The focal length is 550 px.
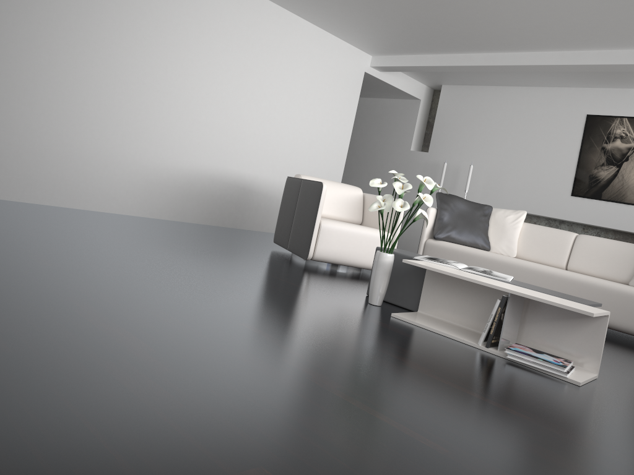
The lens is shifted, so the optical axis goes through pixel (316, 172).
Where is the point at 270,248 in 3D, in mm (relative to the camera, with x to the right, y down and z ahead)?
(-415, 678, 4845)

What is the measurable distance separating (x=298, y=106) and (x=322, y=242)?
2.62m

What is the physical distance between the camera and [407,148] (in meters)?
8.22

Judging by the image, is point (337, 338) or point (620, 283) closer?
point (337, 338)

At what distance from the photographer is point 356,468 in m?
1.19

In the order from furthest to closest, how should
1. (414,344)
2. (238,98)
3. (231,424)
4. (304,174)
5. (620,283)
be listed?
1. (304,174)
2. (238,98)
3. (620,283)
4. (414,344)
5. (231,424)

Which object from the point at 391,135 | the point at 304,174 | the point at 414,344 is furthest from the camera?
the point at 391,135

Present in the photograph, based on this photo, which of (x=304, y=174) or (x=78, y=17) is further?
(x=304, y=174)

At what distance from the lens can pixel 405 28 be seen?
586 cm

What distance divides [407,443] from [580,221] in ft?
19.0

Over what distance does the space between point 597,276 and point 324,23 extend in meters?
3.85

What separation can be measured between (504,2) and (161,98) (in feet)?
10.5

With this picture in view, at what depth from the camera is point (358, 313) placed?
2.85 metres

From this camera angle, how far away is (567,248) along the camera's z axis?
4718mm

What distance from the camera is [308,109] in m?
6.54

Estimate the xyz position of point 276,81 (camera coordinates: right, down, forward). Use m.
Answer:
(-0.46, -1.02, 6.12)

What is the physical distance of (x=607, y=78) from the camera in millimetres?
6089

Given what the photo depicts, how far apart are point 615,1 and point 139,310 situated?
13.5ft

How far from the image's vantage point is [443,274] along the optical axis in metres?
3.10

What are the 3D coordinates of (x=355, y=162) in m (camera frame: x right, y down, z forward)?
(0.62, -0.15, 8.86)

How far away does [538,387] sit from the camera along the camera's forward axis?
7.09ft

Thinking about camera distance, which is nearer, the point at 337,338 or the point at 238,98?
the point at 337,338

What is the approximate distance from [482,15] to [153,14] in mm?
3028
